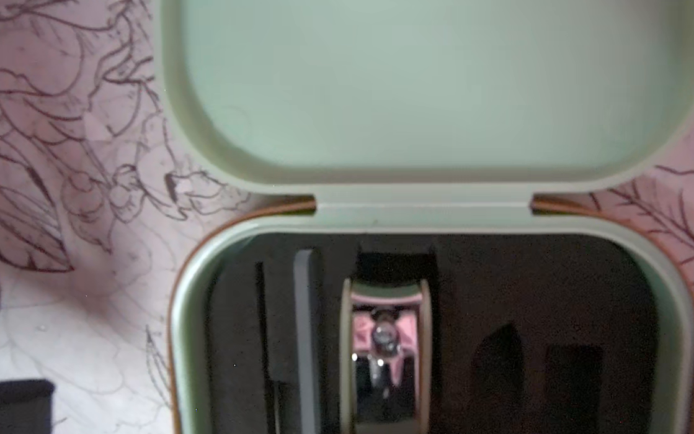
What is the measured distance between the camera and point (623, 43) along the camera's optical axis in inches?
3.35

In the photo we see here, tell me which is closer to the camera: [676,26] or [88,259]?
[676,26]

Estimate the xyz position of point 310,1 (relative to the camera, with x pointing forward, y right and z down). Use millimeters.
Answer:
(91, -8, -43)

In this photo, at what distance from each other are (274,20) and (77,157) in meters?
0.06

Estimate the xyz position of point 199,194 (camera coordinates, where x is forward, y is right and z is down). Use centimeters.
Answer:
(10.8, -3.6, -0.5)

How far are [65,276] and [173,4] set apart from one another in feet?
0.24

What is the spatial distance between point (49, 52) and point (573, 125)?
0.12 meters

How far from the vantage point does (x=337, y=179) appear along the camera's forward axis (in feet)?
0.31

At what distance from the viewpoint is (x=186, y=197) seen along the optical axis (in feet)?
0.36

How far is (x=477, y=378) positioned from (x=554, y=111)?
0.194ft

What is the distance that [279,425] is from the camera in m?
0.10

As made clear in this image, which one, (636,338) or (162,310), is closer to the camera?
(636,338)

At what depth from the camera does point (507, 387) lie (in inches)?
3.75

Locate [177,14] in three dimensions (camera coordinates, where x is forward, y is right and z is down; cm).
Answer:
(9.9, -3.8, -4.3)

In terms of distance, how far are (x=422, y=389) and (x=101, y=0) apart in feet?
0.36

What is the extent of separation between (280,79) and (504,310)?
70 mm

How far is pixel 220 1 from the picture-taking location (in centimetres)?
9.6

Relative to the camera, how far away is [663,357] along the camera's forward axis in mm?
88

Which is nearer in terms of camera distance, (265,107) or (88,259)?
(265,107)

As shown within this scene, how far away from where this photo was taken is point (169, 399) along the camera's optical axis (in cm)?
12.0

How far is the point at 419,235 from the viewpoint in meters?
0.09
